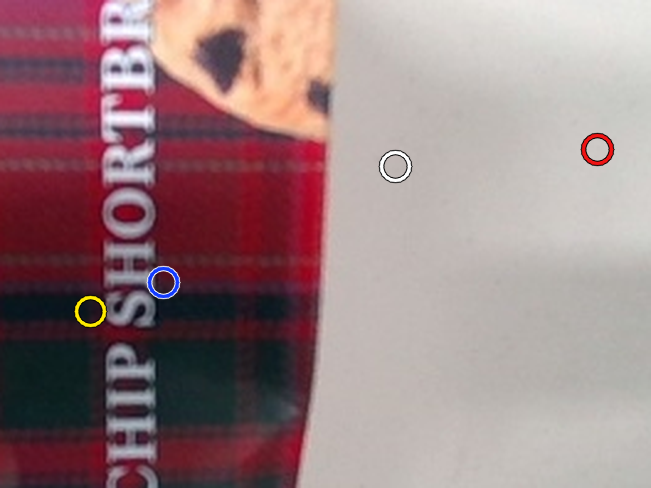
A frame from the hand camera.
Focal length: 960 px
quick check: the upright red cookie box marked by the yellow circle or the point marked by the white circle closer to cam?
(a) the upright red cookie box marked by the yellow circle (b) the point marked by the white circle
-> a
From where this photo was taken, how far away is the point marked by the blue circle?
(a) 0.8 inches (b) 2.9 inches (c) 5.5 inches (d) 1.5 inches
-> b
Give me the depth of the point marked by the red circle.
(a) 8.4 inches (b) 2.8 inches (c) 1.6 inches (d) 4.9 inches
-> a
